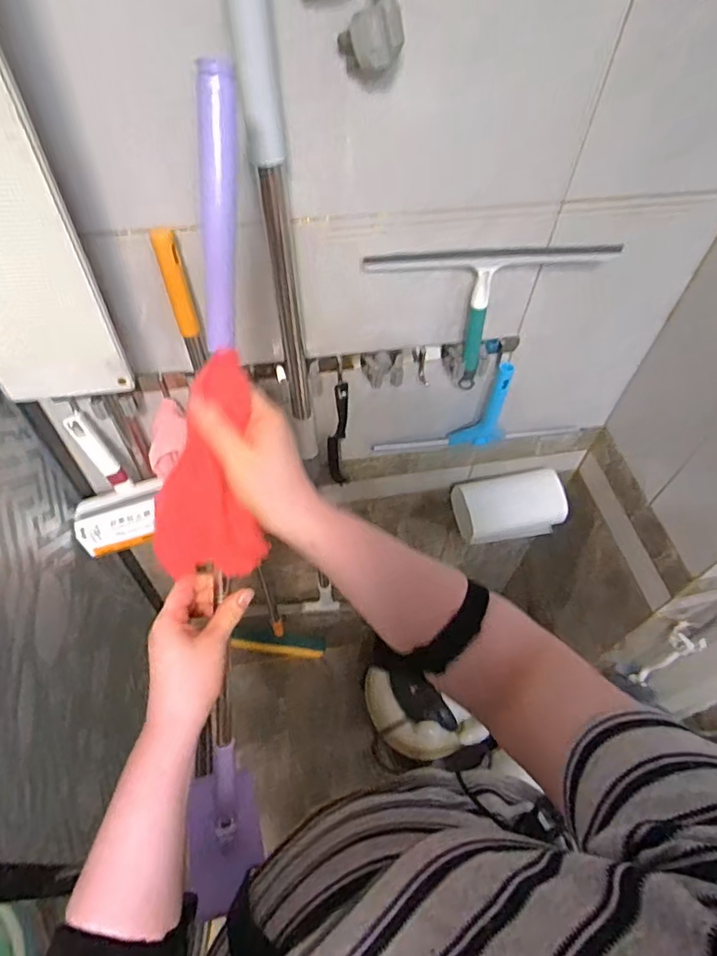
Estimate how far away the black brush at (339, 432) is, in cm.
80.9
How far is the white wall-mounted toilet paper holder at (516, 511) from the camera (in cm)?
97.9
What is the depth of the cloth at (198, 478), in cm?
41.7
